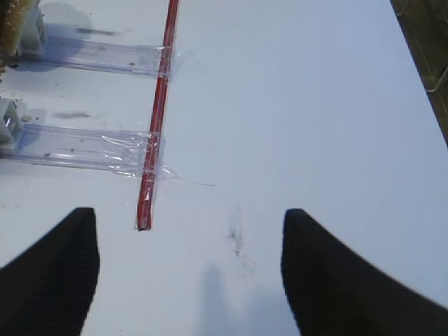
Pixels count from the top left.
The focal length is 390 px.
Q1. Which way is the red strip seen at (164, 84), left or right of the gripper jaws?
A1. Left.

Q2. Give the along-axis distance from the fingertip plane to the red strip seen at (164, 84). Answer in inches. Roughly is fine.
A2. 10 inches.

